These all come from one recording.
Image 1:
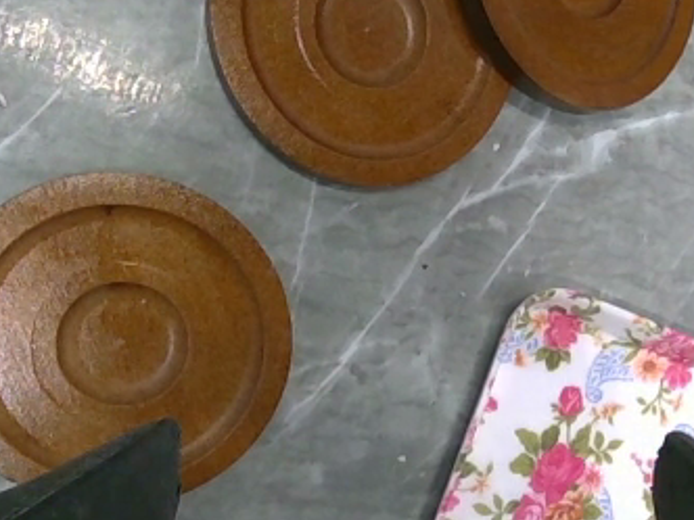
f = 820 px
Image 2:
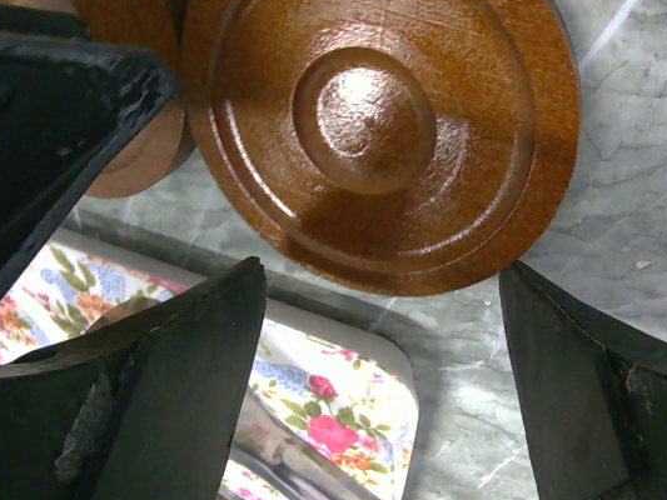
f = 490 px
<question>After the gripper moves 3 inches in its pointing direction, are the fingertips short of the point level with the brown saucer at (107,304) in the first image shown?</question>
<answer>yes</answer>
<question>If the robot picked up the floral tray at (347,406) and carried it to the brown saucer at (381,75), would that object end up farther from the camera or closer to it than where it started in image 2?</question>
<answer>closer</answer>
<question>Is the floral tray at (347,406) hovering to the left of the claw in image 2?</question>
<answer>yes</answer>
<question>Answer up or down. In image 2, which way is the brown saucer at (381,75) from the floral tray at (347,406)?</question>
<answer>up</answer>
